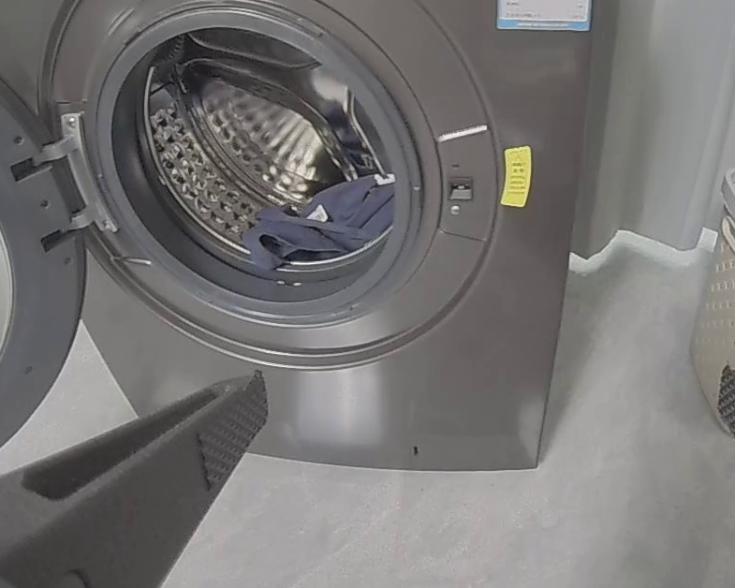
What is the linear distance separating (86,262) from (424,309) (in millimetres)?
372

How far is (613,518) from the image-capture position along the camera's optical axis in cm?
61.5

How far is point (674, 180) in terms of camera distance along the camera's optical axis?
88.9 cm

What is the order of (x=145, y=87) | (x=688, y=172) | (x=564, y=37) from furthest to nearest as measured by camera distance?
(x=688, y=172) → (x=145, y=87) → (x=564, y=37)

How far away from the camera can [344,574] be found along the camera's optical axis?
631 mm

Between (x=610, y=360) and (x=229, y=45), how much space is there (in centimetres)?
80.1

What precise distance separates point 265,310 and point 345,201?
0.203 metres

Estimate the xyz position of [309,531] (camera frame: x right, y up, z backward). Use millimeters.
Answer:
(-87, -327, -682)

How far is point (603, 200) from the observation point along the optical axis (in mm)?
923

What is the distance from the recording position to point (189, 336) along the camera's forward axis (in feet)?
1.961

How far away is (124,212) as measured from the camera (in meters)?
0.502

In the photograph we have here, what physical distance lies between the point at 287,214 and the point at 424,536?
455 millimetres

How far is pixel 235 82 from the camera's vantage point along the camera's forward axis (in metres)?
0.694

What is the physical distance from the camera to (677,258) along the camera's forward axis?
96.3 cm

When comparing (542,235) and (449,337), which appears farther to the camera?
(449,337)

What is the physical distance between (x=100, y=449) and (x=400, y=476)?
2.265 ft

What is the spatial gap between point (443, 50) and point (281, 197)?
474mm

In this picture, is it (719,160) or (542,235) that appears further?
(719,160)

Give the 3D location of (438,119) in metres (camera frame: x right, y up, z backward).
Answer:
(0.054, 0.137, -0.366)

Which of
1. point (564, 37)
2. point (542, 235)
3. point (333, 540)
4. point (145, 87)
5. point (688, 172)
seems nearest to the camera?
point (564, 37)

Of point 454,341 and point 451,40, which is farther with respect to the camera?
point 454,341

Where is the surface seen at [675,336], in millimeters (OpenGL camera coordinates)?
(559, -110, -811)

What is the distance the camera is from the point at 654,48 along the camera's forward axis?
754 mm
